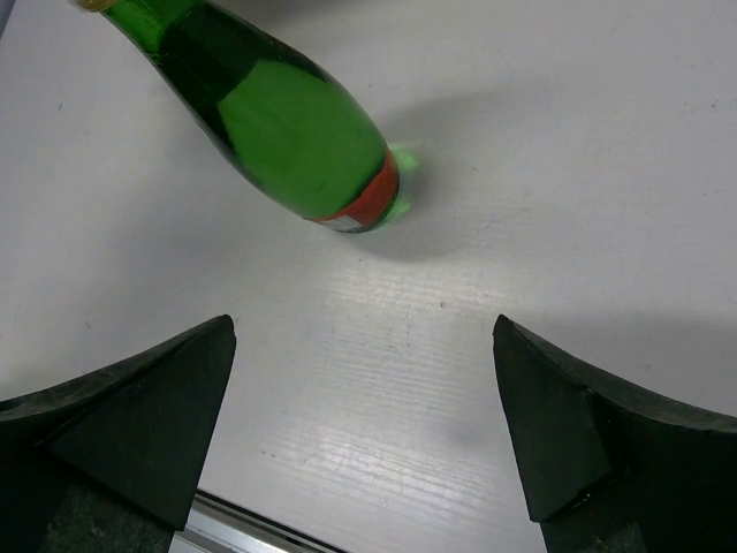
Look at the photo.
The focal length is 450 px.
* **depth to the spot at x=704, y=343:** 19 cm
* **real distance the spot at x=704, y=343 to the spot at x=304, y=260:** 22 cm
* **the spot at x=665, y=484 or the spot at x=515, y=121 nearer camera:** the spot at x=665, y=484
